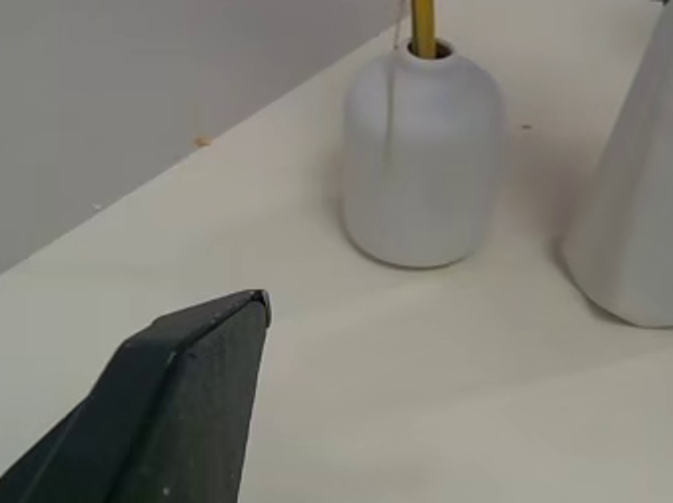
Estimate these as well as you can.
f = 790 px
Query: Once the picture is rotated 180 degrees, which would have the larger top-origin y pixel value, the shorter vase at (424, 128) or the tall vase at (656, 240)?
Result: the shorter vase
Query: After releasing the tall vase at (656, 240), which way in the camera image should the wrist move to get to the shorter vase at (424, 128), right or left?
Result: left
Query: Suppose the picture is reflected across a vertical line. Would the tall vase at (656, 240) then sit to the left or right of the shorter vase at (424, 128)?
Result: left
